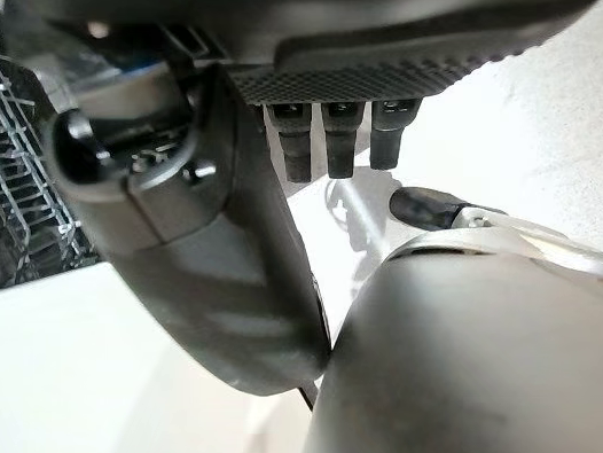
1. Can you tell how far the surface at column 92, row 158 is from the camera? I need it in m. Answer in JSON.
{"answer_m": 0.051}
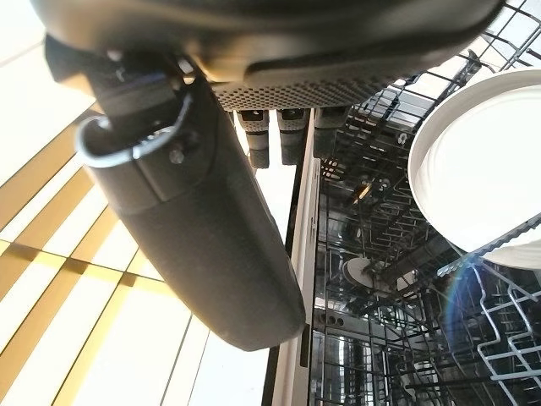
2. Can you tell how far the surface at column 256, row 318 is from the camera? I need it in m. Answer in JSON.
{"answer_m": 0.076}
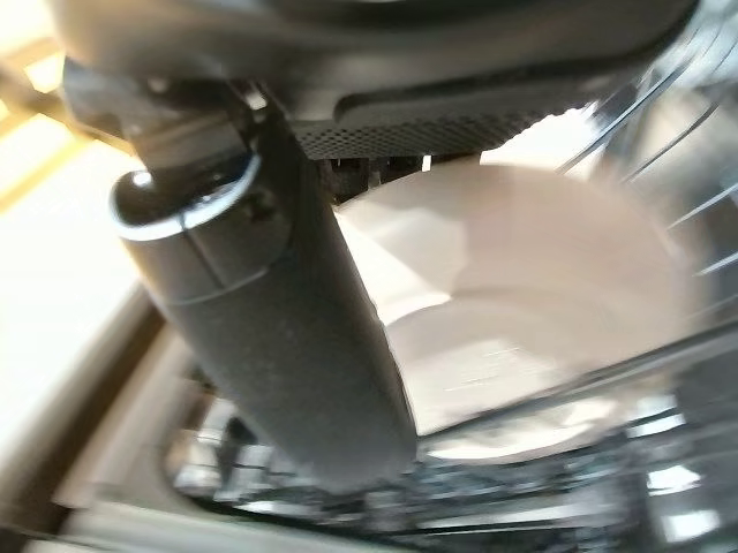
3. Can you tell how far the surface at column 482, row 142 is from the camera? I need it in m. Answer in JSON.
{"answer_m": 0.079}
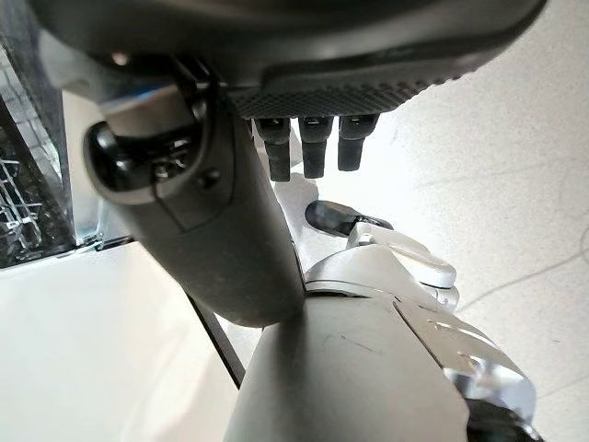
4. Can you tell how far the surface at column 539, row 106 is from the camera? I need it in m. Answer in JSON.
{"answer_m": 0.665}
